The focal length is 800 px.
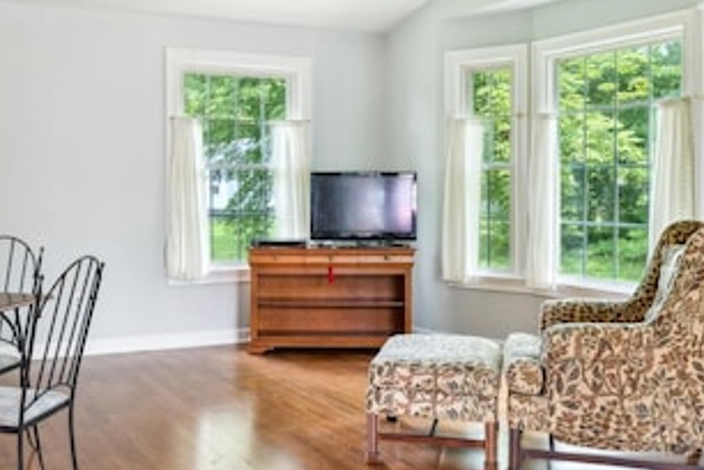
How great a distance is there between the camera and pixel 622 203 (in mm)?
5302

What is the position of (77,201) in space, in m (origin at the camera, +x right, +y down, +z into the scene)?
(-1.97, -0.24, 5.55)

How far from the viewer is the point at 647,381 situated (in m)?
3.28

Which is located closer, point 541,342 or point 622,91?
point 541,342

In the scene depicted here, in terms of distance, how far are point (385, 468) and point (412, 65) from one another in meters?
3.82

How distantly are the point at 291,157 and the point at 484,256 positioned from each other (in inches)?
65.8

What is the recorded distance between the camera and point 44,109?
540 cm

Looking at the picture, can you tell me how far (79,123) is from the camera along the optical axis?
18.1ft

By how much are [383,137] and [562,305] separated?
3112 millimetres

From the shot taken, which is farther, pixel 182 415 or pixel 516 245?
pixel 516 245

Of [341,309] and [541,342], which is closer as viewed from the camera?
[541,342]

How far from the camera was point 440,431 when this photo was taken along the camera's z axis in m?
4.04

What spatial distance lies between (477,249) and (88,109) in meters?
3.07

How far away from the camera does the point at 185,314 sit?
6.03 meters

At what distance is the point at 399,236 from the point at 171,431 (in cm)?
279

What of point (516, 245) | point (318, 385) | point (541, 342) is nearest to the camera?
point (541, 342)

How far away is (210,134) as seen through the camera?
20.0 feet

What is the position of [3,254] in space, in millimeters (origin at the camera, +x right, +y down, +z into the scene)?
(-2382, 134, 5272)

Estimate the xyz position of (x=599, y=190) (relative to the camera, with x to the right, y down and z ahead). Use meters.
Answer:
(1.61, -0.31, 5.46)

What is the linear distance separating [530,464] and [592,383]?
0.57 m

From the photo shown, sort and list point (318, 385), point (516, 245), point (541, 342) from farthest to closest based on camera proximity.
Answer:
point (516, 245), point (318, 385), point (541, 342)

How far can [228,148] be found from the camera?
6166mm

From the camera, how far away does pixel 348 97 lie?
6683 millimetres
